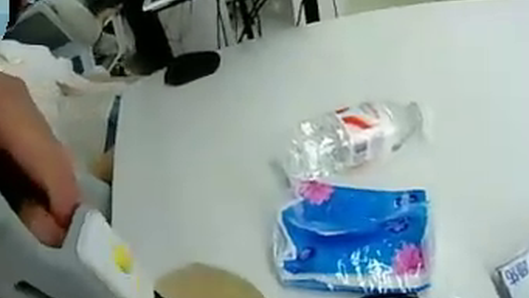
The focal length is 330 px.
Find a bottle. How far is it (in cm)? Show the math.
Location: (334, 142)
Opposite edges: (342, 109), (361, 164)
Span in pixels = sqrt((361 - 342)^2 + (164 - 109)^2) = 58 px
True span ≈ 5.8 cm
Distance from the camera = focal length * true span / span in pixels = 330 * 5.8 / 58 = 33.0 cm
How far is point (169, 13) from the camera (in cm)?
161.6
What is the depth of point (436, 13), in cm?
57.3
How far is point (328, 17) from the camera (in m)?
1.951
